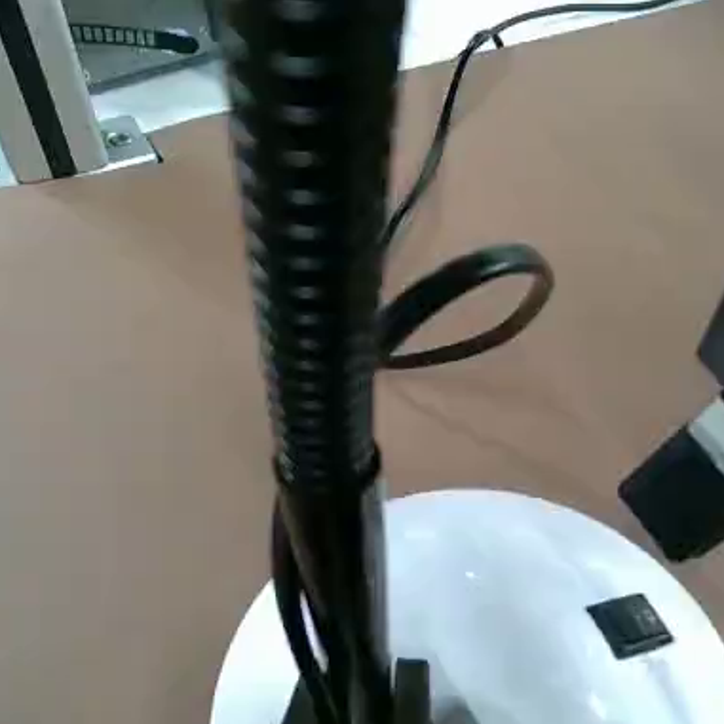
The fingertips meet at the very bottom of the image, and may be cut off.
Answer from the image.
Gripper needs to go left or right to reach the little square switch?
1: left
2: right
2

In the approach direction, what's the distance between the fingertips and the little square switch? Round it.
2 inches

